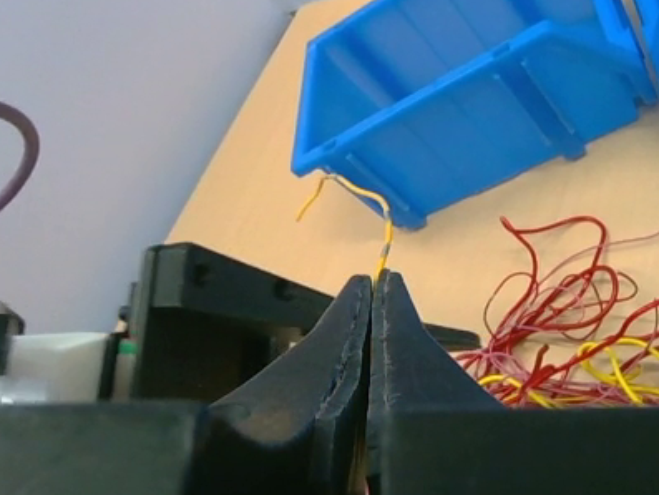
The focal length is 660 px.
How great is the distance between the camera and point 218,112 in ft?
2.938

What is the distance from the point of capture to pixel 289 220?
2.122ft

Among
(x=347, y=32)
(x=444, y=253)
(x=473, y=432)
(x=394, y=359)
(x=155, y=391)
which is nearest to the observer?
(x=473, y=432)

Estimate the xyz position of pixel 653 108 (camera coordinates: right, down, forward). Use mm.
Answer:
(220, -94, 420)

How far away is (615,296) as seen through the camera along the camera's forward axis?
0.360 m

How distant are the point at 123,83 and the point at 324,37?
0.364 metres

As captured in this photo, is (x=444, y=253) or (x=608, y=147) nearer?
(x=608, y=147)

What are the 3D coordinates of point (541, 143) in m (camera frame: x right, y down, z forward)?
(0.148, -0.072, 0.443)

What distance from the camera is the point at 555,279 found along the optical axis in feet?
1.344

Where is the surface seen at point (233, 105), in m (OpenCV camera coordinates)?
(-0.131, -0.196, 0.910)

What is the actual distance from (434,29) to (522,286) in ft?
0.764

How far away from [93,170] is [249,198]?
209 mm

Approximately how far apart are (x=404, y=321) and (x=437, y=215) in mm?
409

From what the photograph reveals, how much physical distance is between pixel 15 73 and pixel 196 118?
0.219 metres

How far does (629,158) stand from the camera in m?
0.414

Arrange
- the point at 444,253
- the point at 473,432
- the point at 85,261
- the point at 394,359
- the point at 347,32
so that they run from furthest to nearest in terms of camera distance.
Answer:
the point at 85,261 → the point at 347,32 → the point at 444,253 → the point at 394,359 → the point at 473,432

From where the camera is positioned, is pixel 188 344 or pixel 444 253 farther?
pixel 444 253

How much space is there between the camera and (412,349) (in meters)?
0.098

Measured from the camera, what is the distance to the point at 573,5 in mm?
493

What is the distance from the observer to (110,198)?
81.3 cm

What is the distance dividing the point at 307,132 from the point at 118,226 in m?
0.416

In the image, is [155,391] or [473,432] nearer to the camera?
[473,432]

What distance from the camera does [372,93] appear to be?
578 mm
